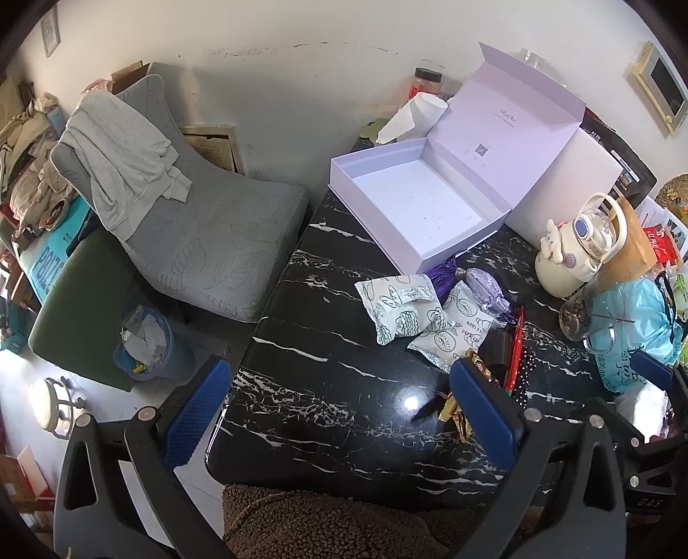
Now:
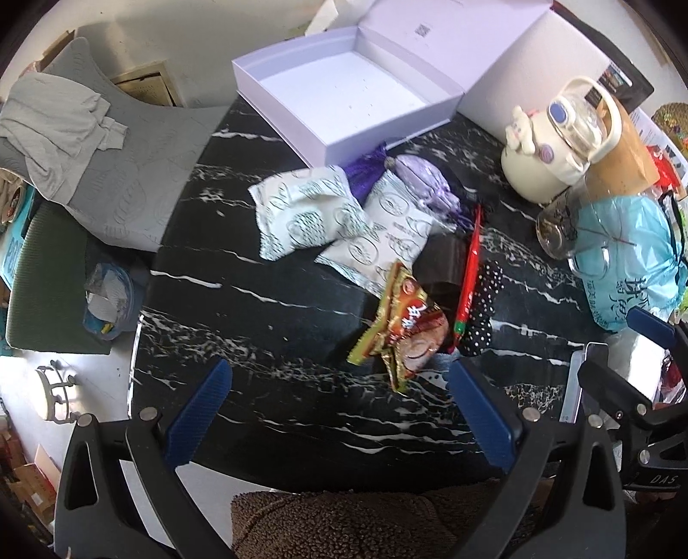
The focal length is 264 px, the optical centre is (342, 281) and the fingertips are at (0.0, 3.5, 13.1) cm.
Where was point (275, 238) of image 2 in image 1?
[386, 329]
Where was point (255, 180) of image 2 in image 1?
[356, 276]
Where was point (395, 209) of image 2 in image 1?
[468, 312]
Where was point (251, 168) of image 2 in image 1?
[351, 264]
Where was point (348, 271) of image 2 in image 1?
[431, 356]
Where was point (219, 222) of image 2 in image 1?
[325, 307]
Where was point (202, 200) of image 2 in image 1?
[308, 285]
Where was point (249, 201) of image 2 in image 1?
[353, 293]
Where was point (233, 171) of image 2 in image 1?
[335, 264]
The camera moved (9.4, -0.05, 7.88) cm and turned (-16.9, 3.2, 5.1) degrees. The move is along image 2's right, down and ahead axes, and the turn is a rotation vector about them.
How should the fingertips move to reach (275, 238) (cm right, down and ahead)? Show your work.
Match in image 1: (386, 329)
Lens distortion: small
Corrected for the turn = (386, 329) rotated by (16.9, -3.2, -5.1) degrees = (371, 247)
Disparity in x = 371 − 275 = 96 px
Pixels from centre = 371 − 342 = 29 px
Depth = (focal length × move right − pixels from centre × move ahead) ÷ disparity = (264 × 9.4 − 29 × 7.88) ÷ 96 = (2481.6 − 228.52) ÷ 96 = 2253.08 ÷ 96 = 23.5 cm
Right of the camera ≈ -6.1 cm
Down from the camera ≈ -3.9 cm
From the fingertips = (right, down, depth) − fingertips = (-6.1, -3.9, 23.5) − (0.0, 3.5, 13.1) = (-6.1, -7.4, 10.4) cm
If I closed now, would that point be between the fingertips? no
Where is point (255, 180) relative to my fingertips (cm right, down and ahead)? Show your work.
Match in image 1: (356, 276)
Lens distortion: too large to triangulate
Depth by eye ≈ 27.6 cm
Right of the camera ≈ -10.0 cm
Down from the camera ≈ -11.6 cm
From the fingertips = (right, down, depth) − fingertips = (-10.0, -11.6, 27.6) − (0.0, 3.5, 13.1) = (-10.0, -15.1, 14.5) cm
If I closed now, would that point be between the fingertips? no
